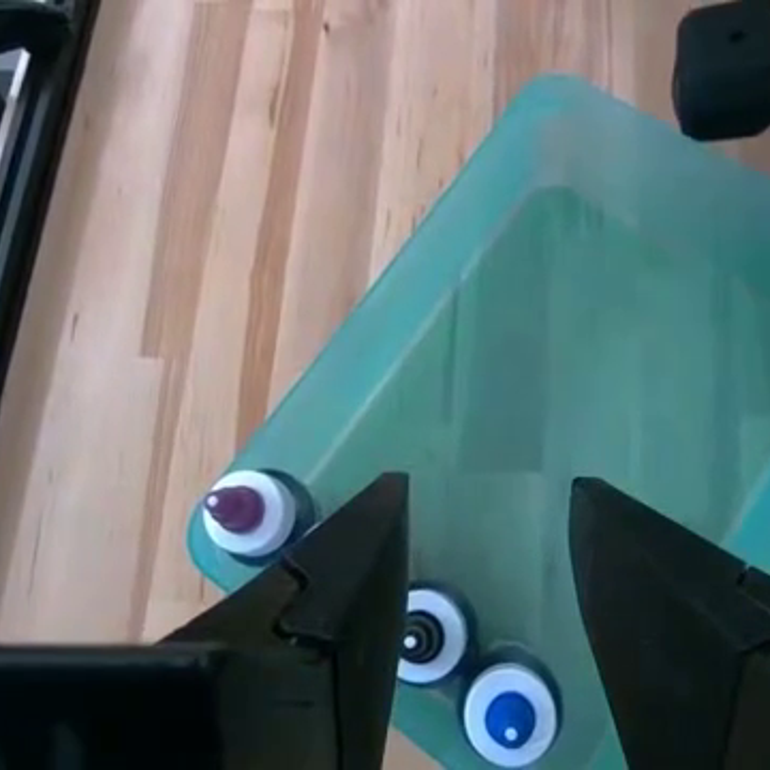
### How far forward is the green tray @ 636,324, measured from the fingertips along where the gripper points (inches)? A rough figure will do.
approx. 9 in

### how far sideways is the green tray @ 636,324 from the tool tip
(Unit: inches) A rough figure will do.
3 in right

### Figure out whether the blue cap @ 507,713 lies left or right of the hand.
right

### what is distance of the blue cap @ 507,713 to the camera
(Unit: inches) A rough figure will do.
approx. 8 in

### From the end effector's own viewpoint, up or down to point at the blue cap @ 507,713?
down

